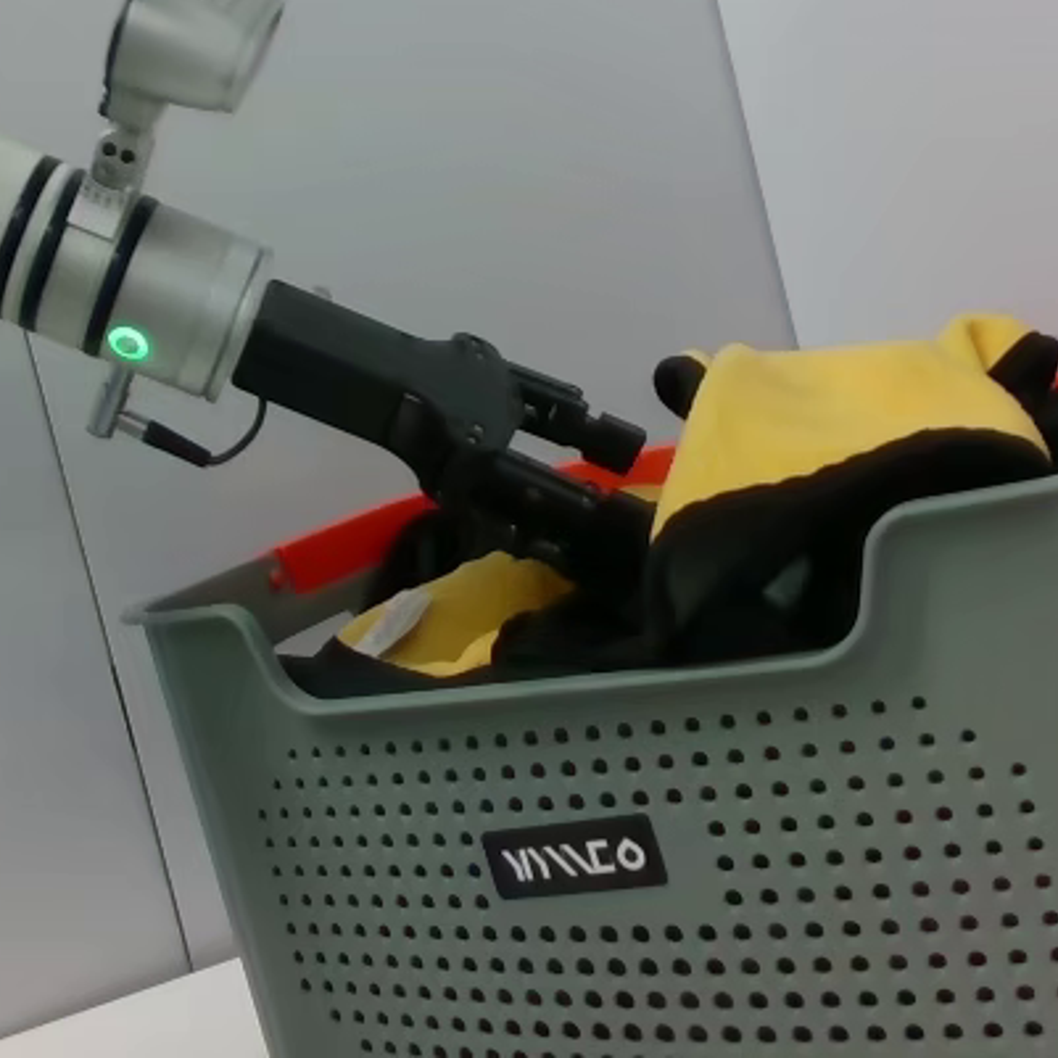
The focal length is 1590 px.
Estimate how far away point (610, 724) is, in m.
0.463
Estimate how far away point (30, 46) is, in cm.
75.1
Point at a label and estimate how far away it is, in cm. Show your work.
Position in the image: (576, 858)
Edges: (570, 825), (578, 893)
Size in pixels = √((578 - 570)² + (893 - 825)²) = 68 px
Actual size ≈ 2.1 cm
Depth = focal length · actual size / size in pixels = 1590 · 2.1 / 68 = 49.1 cm
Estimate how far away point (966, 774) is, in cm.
42.1
